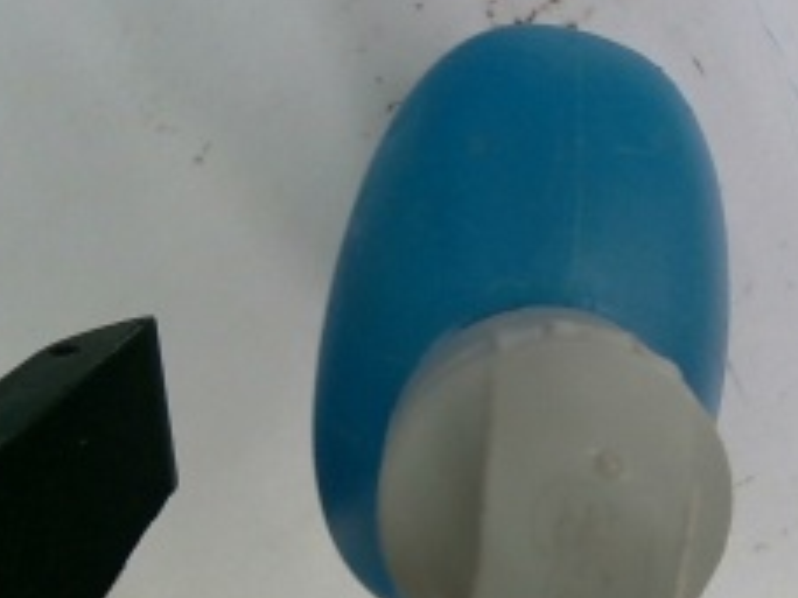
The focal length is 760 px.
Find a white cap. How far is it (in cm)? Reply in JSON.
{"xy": [554, 484], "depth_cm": 6.3}
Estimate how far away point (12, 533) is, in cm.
6.7
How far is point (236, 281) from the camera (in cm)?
25.2
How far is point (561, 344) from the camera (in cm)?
6.9
